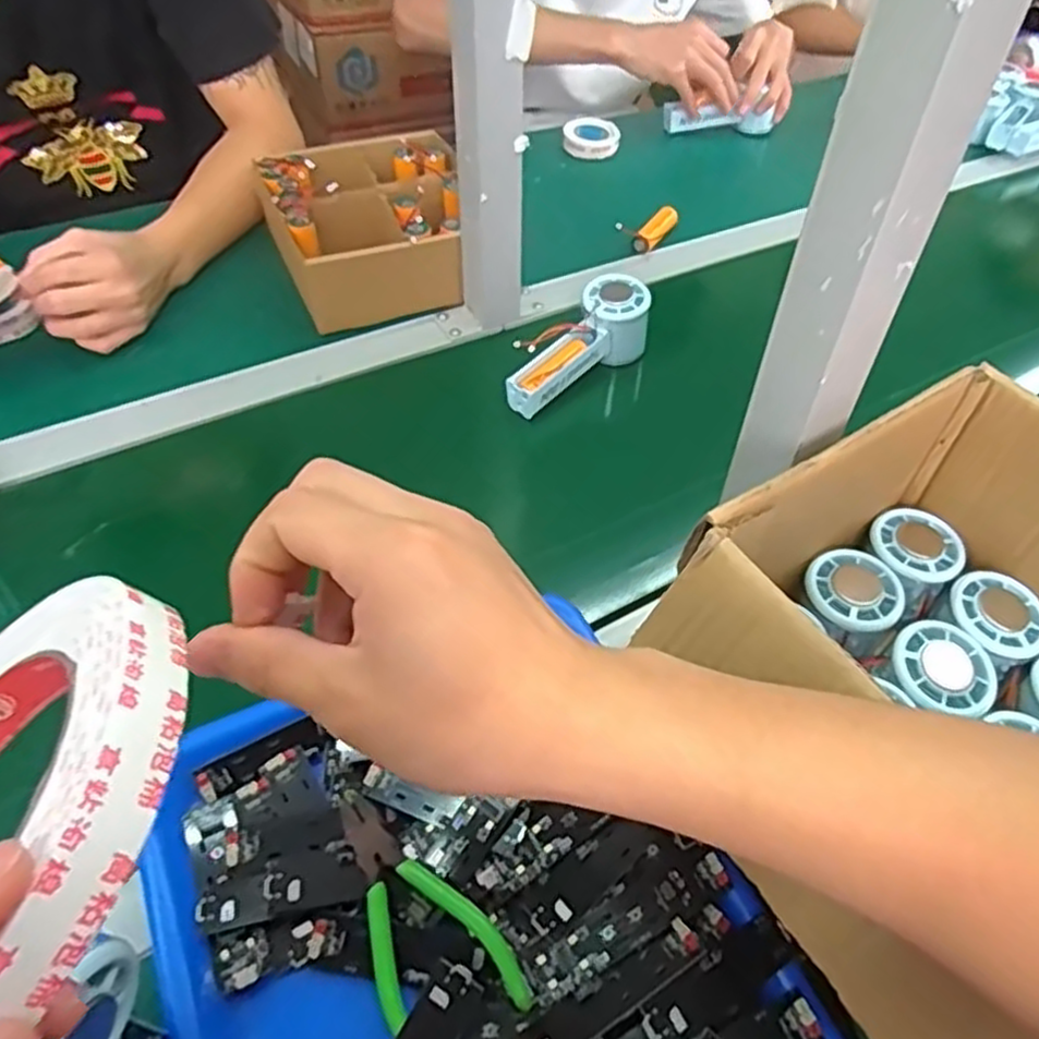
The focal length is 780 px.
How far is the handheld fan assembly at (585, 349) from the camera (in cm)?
65.7
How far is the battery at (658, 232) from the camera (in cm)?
81.2
